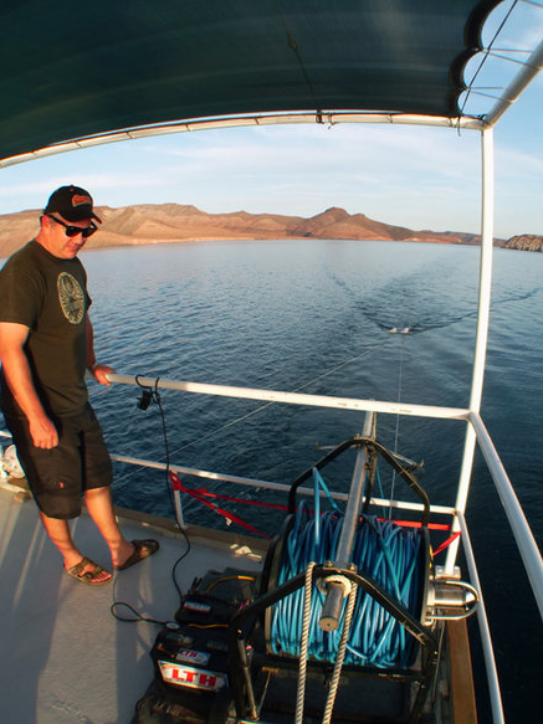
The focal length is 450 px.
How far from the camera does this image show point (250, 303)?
91.8 ft

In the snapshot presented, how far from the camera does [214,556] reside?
116 inches

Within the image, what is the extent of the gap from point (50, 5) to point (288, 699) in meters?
3.03

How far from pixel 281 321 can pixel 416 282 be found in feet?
60.0

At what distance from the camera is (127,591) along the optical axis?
8.73 feet

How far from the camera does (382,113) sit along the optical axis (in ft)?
9.19

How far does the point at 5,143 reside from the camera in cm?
337

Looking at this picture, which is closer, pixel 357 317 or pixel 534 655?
pixel 534 655

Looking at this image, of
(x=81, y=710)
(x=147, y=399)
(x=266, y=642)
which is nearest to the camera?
(x=266, y=642)

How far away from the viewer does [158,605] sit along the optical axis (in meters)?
2.55

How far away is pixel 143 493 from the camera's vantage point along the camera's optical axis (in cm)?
925

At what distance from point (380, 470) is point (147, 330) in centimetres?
1443

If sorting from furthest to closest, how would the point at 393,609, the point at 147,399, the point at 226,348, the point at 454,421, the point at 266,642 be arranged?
the point at 226,348, the point at 454,421, the point at 147,399, the point at 266,642, the point at 393,609

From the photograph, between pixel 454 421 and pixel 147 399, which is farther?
pixel 454 421

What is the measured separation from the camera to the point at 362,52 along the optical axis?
2215mm

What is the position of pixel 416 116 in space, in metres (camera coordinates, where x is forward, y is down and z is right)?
(2.66, -1.41, 0.83)

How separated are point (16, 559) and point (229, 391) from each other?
6.12 ft

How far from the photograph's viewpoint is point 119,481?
962 cm

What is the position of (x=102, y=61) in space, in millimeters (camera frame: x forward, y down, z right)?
(2422, -1566, -883)

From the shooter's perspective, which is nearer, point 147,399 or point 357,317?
point 147,399

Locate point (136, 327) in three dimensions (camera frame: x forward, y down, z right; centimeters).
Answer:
(2156, -163, -643)

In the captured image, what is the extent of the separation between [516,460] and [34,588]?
34.8ft

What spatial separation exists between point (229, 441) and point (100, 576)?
26.7 ft
